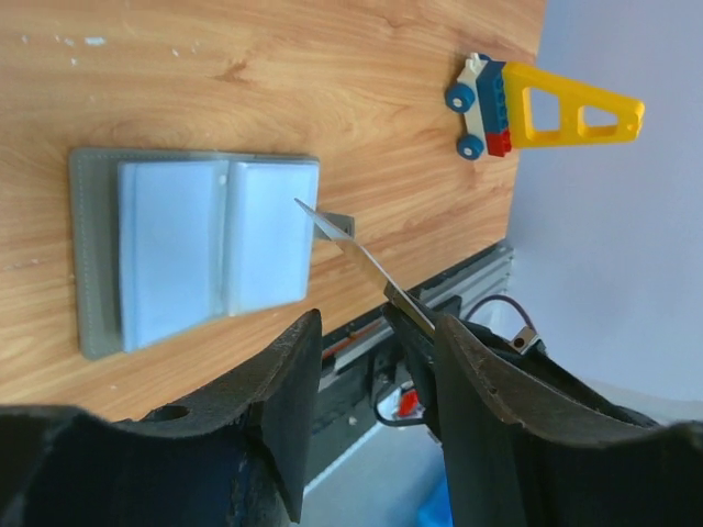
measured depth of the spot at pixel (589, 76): 64 cm.
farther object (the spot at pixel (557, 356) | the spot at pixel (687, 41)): The spot at pixel (557, 356).
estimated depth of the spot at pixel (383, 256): 45 cm.
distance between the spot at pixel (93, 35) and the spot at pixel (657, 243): 69 cm.
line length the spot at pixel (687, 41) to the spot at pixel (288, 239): 58 cm.
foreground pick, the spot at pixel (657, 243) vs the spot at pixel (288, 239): The spot at pixel (288, 239).
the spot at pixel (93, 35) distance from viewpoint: 21 cm.
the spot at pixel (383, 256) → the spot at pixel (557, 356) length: 47 cm.
